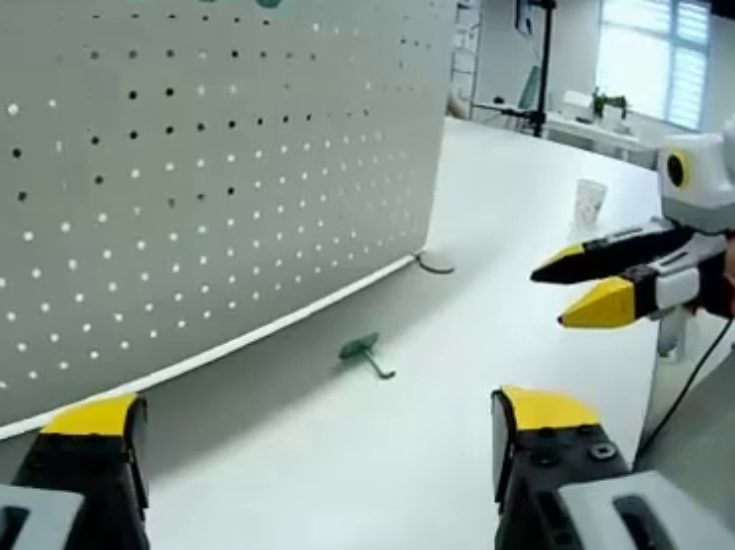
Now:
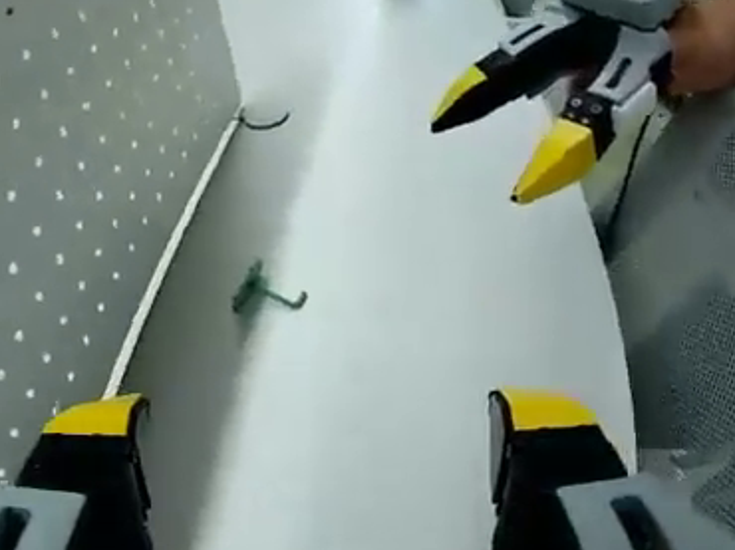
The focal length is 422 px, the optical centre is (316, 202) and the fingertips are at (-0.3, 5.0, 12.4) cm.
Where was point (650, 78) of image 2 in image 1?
[696, 266]
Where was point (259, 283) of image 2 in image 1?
[368, 350]
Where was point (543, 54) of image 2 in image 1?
[632, 247]
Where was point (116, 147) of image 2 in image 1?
[308, 215]
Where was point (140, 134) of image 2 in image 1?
[328, 218]
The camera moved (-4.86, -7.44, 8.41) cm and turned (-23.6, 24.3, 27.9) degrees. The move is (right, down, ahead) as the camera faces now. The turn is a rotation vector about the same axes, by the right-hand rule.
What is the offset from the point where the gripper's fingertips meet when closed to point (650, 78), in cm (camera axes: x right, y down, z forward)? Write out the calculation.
In image 1: (696, 266)
Lens distortion: too large to triangulate
Depth by eye ≈ 15.8 cm
Right of the camera ≈ 17.2 cm
Down from the camera ≈ -6.4 cm
From the fingertips = (right, down, depth) − fingertips = (17.2, -6.4, 15.8) − (-0.3, 5.0, 12.4) = (17.5, -11.4, 3.4) cm
Would closing now pinch that exact spot? no
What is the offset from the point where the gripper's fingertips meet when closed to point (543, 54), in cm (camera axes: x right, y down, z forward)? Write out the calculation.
In image 1: (632, 247)
Lens distortion: too large to triangulate
Depth by eye ≈ 22.1 cm
Right of the camera ≈ 14.0 cm
Down from the camera ≈ -9.1 cm
From the fingertips = (right, down, depth) − fingertips = (14.0, -9.1, 22.1) − (-0.3, 5.0, 12.4) = (14.3, -14.1, 9.7) cm
Would closing now pinch that exact spot? no
